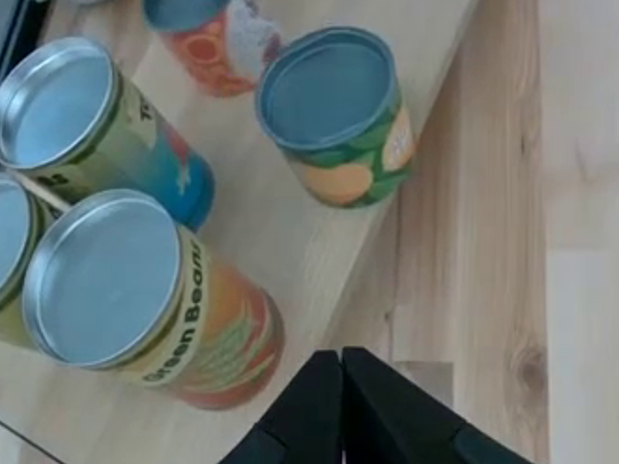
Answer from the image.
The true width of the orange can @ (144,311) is 59 millimetres.
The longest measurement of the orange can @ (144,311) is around 114 millimetres.
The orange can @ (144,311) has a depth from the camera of 204 millimetres.
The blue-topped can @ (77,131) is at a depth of 253 millimetres.
